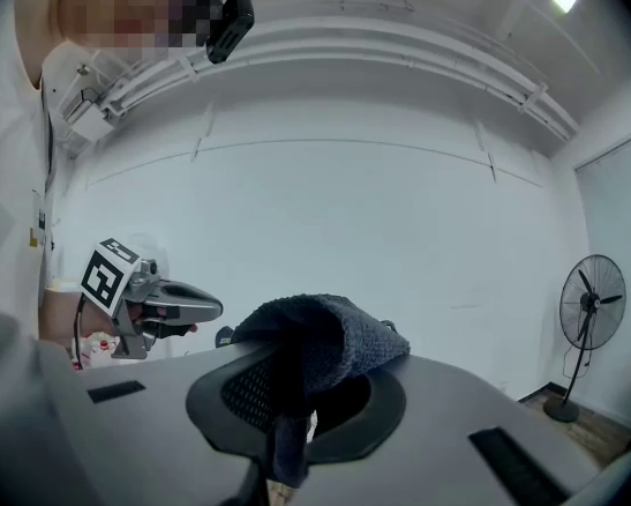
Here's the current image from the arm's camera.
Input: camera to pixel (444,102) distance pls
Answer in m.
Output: About 1.068 m
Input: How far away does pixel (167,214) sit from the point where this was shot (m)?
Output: About 1.122 m
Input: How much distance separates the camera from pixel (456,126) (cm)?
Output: About 104.1 cm
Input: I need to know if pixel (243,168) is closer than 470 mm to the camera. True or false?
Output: False
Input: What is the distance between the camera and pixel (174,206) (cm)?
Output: About 112.1 cm
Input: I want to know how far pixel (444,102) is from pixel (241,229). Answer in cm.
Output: About 208.3 cm
